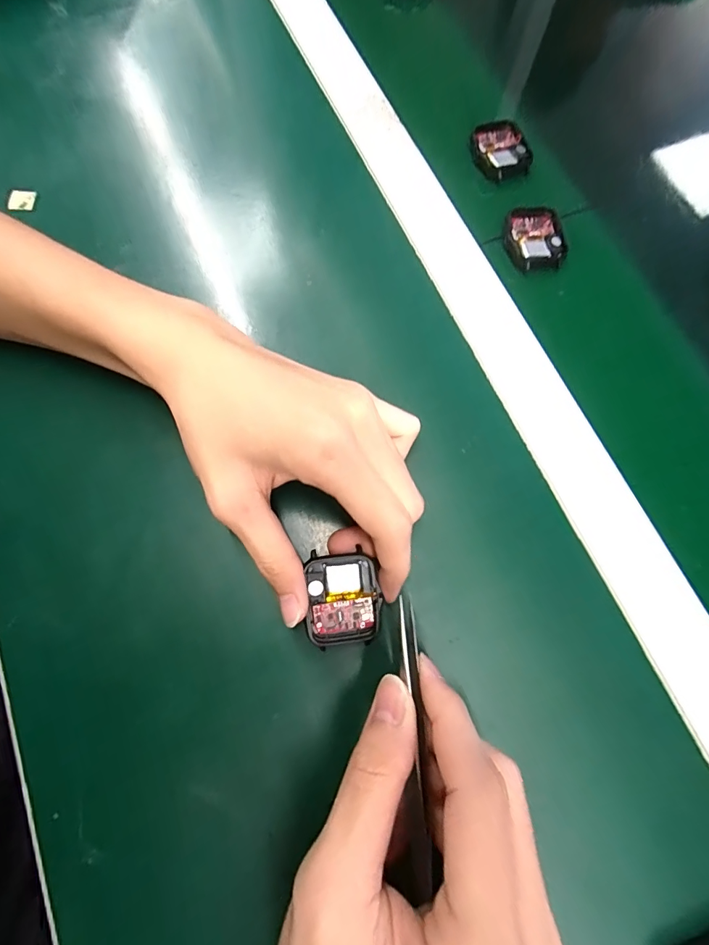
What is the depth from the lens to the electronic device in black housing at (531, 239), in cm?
28.0
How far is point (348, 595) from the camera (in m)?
0.203
